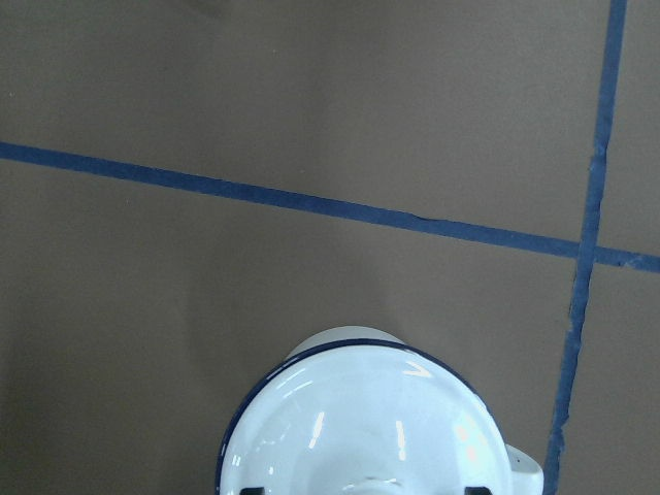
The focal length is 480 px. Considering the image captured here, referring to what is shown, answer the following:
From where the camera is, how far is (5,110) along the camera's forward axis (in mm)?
284

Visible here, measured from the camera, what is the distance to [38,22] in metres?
0.28

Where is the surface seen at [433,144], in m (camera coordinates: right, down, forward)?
(0.061, -0.062, 0.282)

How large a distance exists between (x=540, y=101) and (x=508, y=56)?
0.03 m

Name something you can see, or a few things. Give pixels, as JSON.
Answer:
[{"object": "lid", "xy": [361, 414]}]

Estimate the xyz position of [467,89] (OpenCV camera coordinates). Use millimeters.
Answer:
(81, -95, 283)

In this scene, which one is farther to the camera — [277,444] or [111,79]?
[111,79]

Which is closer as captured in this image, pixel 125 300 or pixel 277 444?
pixel 277 444

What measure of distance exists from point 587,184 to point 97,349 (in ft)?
0.99

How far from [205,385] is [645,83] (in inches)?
12.39

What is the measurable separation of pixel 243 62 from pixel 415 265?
0.16 metres

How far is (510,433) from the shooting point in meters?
0.28

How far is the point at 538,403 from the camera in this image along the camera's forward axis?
10.93 inches

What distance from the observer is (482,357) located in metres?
0.28

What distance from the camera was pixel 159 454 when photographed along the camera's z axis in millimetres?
277

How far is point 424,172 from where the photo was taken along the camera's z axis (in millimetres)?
282

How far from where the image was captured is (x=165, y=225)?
0.28 m

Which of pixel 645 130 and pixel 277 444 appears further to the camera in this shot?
pixel 645 130
